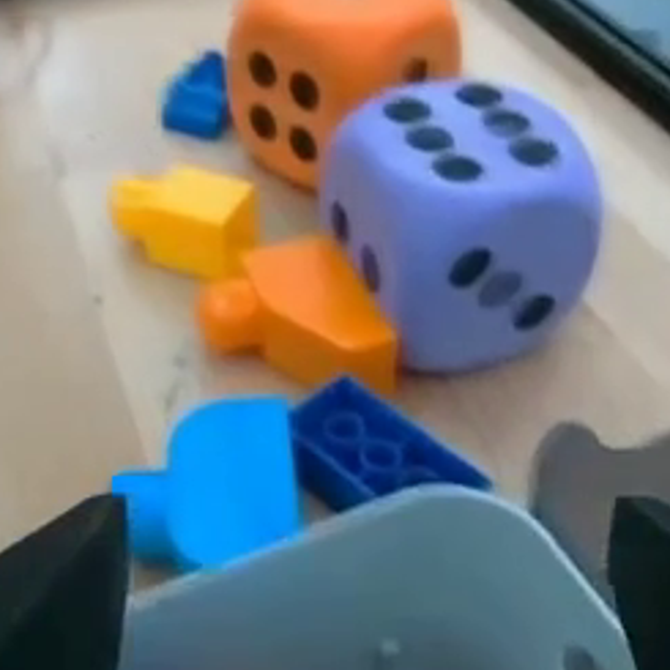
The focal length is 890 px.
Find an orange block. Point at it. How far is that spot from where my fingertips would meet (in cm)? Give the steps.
Where the fingertips would meet: pixel (376, 534), depth ~ 10.9 cm
Orange block: pixel (296, 310), depth ~ 31.0 cm
Ahead = object depth - fingertip depth = 31.0 - 10.9 = 20.1 cm
Right of the fingertips ~ -0.8 cm
Down from the fingertips ~ -4.4 cm
Distance = sqrt(ahead**2 + right**2 + down**2) = sqrt(20.1**2 + (-0.8)**2 + (-4.4)**2) = 20.6 cm
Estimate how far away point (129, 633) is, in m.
0.177
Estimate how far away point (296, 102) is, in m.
0.374
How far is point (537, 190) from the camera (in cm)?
28.3
